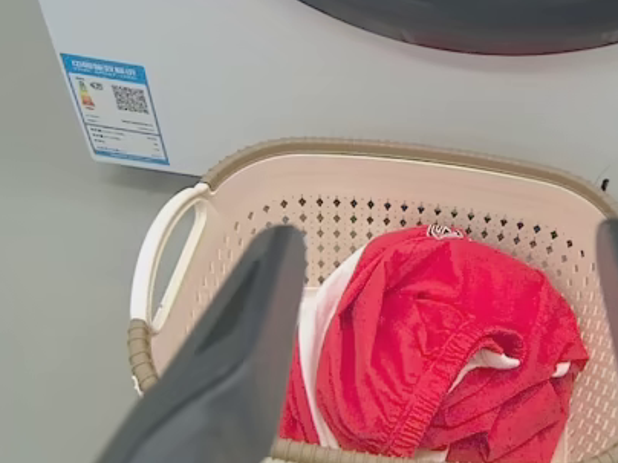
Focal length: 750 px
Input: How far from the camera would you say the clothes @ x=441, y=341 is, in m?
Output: 0.449 meters
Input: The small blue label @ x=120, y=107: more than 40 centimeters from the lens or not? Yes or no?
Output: yes
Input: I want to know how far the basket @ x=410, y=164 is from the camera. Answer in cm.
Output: 51.4 centimeters
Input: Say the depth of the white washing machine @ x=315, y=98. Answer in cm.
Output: 56.2 centimeters
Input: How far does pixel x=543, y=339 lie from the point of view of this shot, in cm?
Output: 48.0 centimeters
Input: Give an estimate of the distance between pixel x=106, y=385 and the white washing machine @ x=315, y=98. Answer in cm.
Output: 24.4 centimeters
